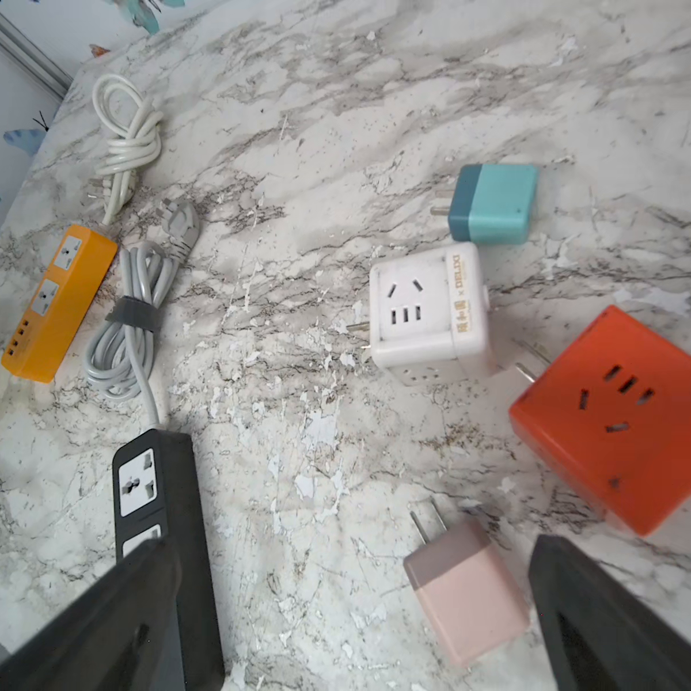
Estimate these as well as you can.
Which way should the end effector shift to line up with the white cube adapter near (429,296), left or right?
Right
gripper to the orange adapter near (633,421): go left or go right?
Right
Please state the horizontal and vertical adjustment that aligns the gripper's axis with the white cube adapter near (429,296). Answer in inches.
1.7in to the right / 0.8in up
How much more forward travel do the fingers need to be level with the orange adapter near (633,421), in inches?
About 2.0in
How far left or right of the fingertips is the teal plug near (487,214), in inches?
3.3in to the right
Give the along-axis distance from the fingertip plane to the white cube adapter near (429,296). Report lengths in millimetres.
About 122mm
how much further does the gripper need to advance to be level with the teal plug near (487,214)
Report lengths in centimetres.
About 17.6cm
